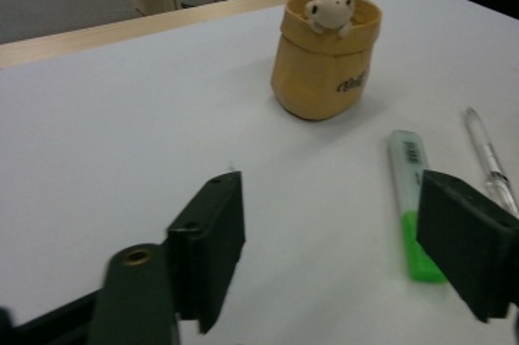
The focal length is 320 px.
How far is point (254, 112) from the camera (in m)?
0.269
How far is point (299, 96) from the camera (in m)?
0.252
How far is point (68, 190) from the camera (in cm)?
19.9
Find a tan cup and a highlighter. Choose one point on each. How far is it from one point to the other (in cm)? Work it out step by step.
Tan cup: at (321, 70), depth ~ 23.7 cm
Highlighter: at (408, 158), depth ~ 22.5 cm
Difference in the image plane ~ 9.1 cm
Depth difference = 23.7 - 22.5 = 1.2 cm
Total distance = sqrt(difference in the image plane**2 + depth difference**2) = sqrt(9.1**2 + 1.2**2) = 9.2 cm
